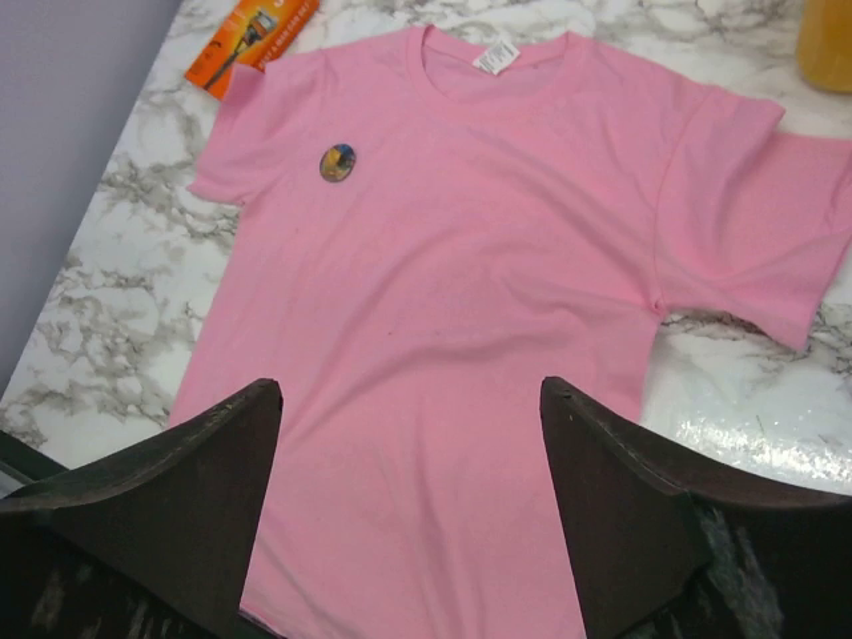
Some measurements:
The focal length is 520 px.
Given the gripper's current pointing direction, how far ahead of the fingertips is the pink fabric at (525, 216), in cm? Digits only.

29.5

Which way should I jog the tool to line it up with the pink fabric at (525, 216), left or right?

right

